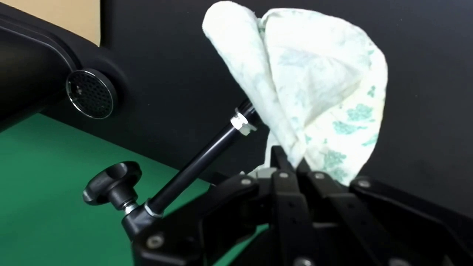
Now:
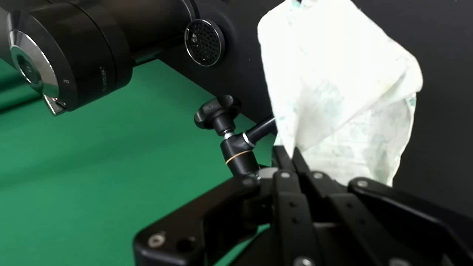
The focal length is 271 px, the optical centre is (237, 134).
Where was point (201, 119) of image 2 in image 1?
[90, 199]
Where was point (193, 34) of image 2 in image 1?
[77, 86]
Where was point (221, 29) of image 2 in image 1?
[108, 77]
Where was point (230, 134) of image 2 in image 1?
[131, 207]
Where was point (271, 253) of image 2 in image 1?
on the gripper
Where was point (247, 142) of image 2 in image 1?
[151, 214]
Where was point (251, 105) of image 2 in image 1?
[162, 151]
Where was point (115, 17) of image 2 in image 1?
out of view
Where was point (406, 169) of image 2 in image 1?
hidden
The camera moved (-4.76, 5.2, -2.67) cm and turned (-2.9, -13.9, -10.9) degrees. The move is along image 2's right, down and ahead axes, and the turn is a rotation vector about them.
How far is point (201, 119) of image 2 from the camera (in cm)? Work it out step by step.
In image 1: (90, 199)
Lens distortion: small
Corrected for the turn = (90, 199) rotated by (2.9, 13.9, 10.9) degrees = (160, 159)
Disparity in x = 160 − 201 = -41 px
Pixels from centre = 160 − 237 = -77 px
Depth = (focal length × move right − pixels from centre × move ahead) / disparity = (271 × (-4.76) − (-77) × (-2.67)) / (-41) = (-1289.96 − 205.59) / (-41) = -1495.55 / (-41) = 36.5 cm
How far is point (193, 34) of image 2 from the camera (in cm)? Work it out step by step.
In image 1: (77, 86)
Lens distortion: small
Corrected for the turn = (77, 86) rotated by (2.9, 13.9, 10.9) degrees = (166, 56)
Disparity in x = 166 − 193 = -27 px
Pixels from centre = 166 − 237 = -71 px
Depth = (focal length × move right − pixels from centre × move ahead) / disparity = (271 × (-4.76) − (-71) × (-2.67)) / (-27) = (-1289.96 − 189.57) / (-27) = -1479.53 / (-27) = 54.8 cm
